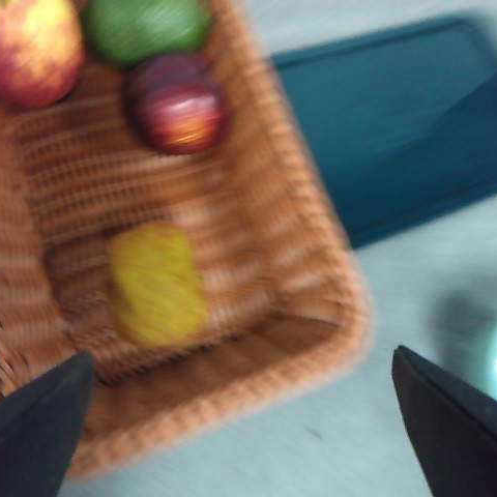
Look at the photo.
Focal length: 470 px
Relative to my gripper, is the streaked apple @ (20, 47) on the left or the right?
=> Left.
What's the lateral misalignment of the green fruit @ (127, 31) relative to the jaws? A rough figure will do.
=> Left by 3 in.
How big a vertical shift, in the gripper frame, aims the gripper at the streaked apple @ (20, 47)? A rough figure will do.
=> Up by 3 in.
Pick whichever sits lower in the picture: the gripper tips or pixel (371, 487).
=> Pixel (371, 487).
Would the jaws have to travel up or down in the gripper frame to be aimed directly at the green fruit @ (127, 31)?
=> Up.
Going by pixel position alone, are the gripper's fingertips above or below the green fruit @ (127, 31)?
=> Below.
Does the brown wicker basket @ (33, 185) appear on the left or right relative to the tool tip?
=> Left.
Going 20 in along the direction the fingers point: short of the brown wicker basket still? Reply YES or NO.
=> NO.
